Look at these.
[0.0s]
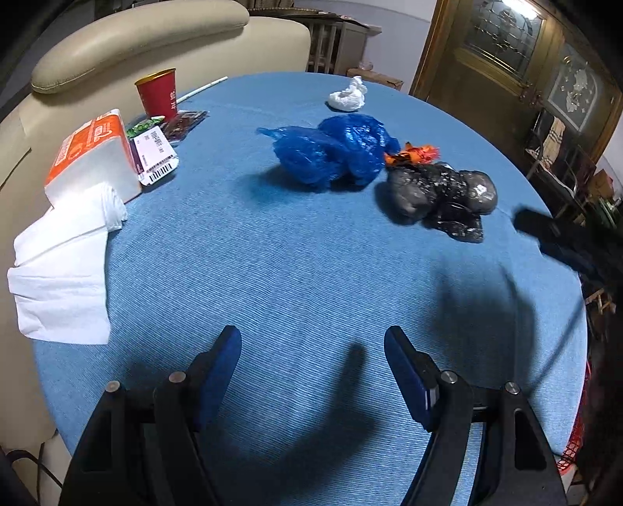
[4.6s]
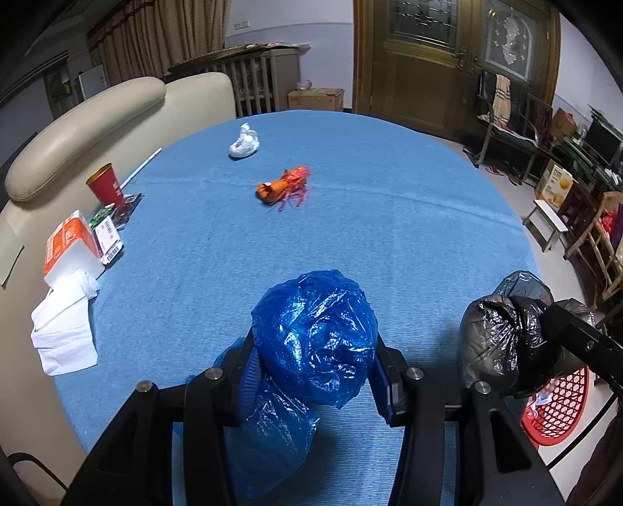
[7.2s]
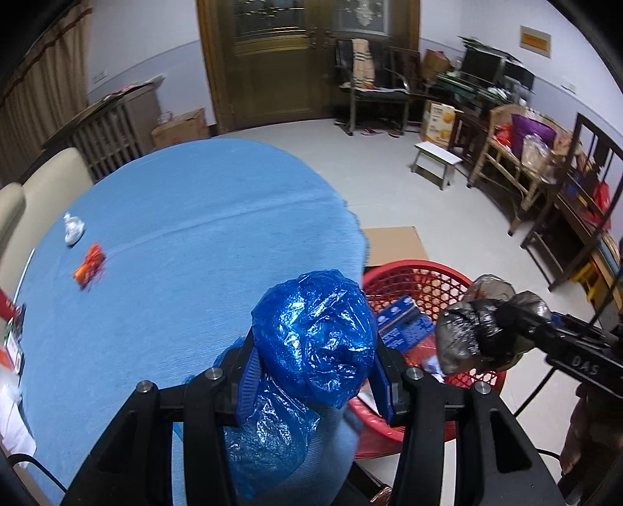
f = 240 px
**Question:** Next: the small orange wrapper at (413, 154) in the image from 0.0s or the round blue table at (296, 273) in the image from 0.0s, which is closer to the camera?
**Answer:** The round blue table.

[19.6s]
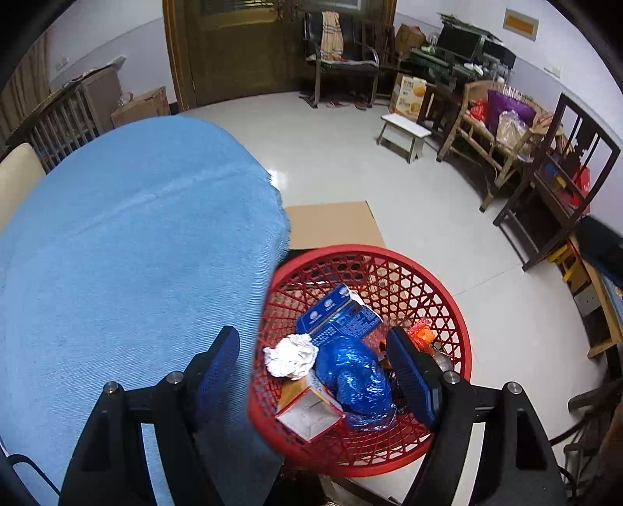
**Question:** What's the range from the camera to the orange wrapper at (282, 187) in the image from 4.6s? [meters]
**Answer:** About 0.301 meters.

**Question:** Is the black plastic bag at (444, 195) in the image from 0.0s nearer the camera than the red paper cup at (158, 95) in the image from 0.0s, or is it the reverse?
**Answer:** The black plastic bag.

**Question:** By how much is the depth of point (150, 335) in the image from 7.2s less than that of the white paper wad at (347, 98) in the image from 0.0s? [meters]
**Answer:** 0.094 meters.

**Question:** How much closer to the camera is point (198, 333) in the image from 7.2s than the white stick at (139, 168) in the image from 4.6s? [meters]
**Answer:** 0.242 meters.

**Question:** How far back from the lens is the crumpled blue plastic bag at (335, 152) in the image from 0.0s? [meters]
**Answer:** About 0.171 meters.

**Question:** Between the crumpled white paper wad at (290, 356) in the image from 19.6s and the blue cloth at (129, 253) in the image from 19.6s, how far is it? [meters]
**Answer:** About 0.206 meters.

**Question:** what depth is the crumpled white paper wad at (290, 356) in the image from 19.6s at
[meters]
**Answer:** About 0.247 meters.

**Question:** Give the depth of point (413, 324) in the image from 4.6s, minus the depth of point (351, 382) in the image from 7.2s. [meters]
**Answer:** 0.115 meters.

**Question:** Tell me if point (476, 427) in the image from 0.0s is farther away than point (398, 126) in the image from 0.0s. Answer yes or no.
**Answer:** No.

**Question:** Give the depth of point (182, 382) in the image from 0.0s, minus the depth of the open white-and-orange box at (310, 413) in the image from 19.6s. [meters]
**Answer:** -0.137 meters.

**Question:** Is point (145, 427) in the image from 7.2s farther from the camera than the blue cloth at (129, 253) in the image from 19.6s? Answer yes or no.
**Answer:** No.

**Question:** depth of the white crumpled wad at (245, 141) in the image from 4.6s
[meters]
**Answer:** About 0.389 meters.

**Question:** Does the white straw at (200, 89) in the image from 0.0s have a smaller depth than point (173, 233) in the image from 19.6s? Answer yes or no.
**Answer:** No.

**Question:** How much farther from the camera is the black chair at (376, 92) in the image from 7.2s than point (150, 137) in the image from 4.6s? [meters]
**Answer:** 1.059 meters.

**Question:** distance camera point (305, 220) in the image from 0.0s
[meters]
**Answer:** About 0.186 meters.

